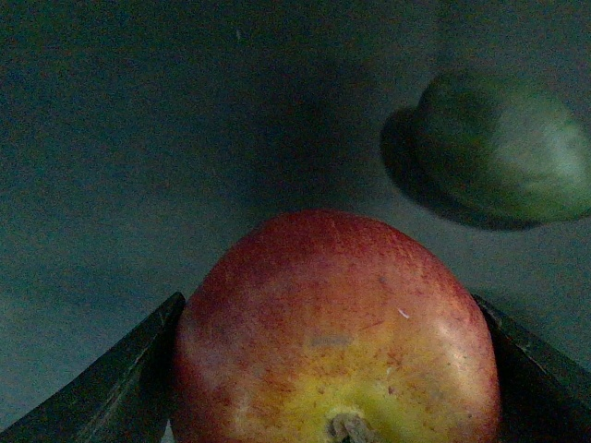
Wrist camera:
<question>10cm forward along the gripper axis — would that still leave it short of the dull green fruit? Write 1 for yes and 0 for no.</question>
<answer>0</answer>
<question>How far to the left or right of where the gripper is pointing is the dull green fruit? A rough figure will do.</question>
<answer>9cm right</answer>
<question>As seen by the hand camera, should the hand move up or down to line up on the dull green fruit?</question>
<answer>up</answer>
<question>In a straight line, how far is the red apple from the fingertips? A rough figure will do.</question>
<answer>4cm</answer>
